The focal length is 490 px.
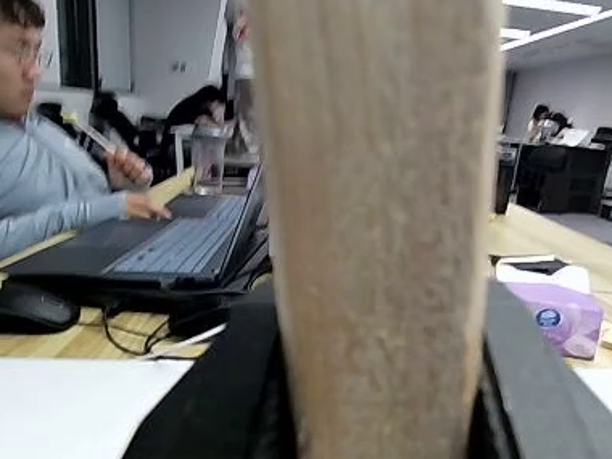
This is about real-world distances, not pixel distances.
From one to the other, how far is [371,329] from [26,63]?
45.72 inches

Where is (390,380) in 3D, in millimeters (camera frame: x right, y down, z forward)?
(10, 18, 57)

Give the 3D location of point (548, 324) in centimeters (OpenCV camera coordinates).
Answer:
(27.1, 10.6, 50.6)

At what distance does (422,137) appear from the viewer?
0.166 ft

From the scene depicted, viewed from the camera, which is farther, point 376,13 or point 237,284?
point 237,284

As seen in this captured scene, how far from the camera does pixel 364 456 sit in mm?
60

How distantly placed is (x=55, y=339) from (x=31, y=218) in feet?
1.562

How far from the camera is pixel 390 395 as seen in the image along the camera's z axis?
57 mm

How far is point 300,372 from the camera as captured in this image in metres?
0.060

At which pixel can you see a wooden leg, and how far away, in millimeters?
(377,272), 55 millimeters

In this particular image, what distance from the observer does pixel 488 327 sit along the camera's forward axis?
6.6 cm

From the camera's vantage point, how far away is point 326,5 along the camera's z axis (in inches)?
1.90

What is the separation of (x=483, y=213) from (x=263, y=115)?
0.026 m

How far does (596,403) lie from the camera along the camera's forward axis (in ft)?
0.175

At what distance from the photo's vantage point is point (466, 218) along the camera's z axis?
5.2cm

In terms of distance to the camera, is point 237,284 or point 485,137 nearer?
point 485,137

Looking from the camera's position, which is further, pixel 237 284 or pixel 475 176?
pixel 237 284
